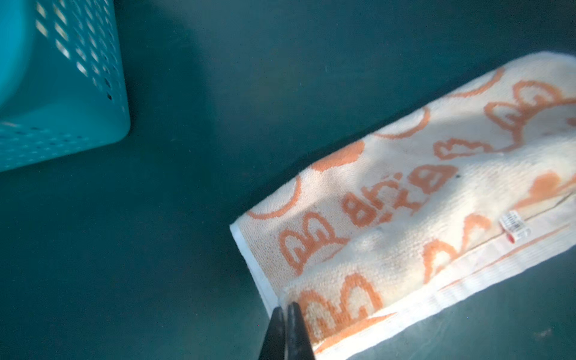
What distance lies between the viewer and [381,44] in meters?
0.183

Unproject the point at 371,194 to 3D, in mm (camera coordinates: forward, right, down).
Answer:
(152, 65, 2)

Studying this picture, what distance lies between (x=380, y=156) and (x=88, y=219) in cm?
25.9

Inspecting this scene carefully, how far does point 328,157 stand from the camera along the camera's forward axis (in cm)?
16.9

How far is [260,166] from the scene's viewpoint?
178 millimetres

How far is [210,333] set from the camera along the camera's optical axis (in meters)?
0.167

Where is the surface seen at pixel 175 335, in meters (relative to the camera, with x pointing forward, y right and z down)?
(0.168, -0.091, 0.112)

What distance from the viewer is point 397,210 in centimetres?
13.7

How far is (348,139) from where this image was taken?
0.576 feet

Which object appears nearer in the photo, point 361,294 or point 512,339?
point 361,294

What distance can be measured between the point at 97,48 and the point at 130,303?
19.4cm

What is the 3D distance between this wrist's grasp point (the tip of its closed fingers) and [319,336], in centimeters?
2.4

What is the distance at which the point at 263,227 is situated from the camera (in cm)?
15.9

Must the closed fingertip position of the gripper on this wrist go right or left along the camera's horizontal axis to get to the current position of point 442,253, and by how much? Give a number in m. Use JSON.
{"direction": "right", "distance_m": 0.092}

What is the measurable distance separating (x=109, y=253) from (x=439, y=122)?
0.298 m

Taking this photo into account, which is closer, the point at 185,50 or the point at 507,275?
the point at 507,275

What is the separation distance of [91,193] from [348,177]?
0.749ft

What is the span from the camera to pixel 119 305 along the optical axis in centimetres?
17.2

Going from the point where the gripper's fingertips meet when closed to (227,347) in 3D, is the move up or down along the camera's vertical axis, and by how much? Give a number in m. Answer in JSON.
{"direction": "down", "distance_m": 0.069}

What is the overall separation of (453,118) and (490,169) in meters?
0.058

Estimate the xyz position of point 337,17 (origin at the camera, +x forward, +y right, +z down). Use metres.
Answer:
(0.187, 0.049, -0.151)

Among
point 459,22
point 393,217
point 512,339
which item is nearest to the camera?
point 393,217

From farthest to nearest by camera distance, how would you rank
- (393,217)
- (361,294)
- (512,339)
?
(512,339) → (393,217) → (361,294)

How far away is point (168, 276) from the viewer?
0.566 ft

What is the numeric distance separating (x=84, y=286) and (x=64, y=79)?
6.15 inches

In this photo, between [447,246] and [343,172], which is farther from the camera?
[343,172]

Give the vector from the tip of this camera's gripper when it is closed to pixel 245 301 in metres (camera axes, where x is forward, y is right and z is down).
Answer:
(0.074, -0.032, 0.035)
